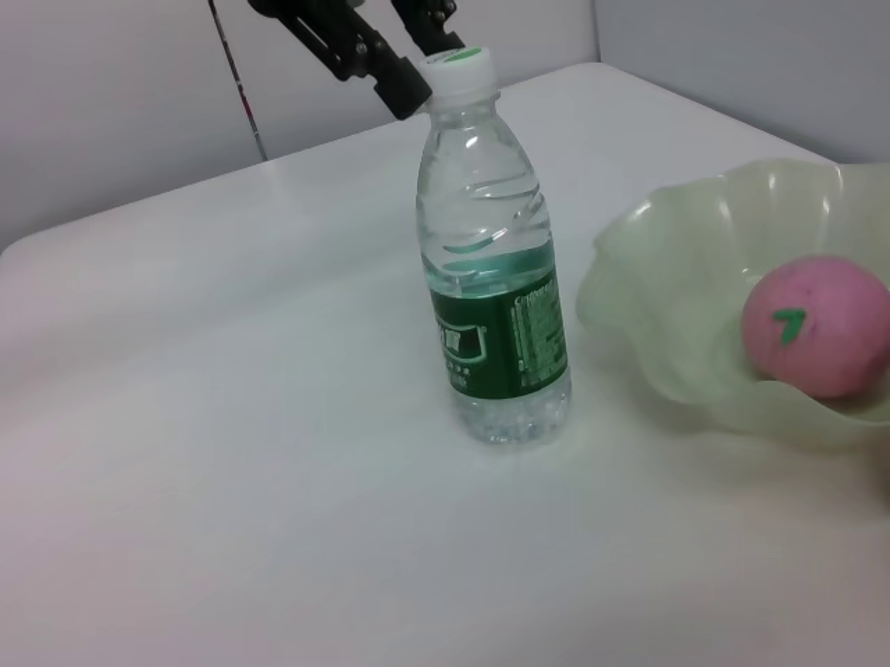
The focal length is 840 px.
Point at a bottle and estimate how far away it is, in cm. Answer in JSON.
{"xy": [483, 221], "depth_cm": 36.9}
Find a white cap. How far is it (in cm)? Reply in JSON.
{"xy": [462, 77], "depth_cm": 34.3}
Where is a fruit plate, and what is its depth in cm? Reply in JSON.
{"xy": [682, 260], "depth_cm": 46.6}
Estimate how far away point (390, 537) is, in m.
0.38
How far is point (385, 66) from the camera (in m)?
0.33
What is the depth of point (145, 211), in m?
0.75
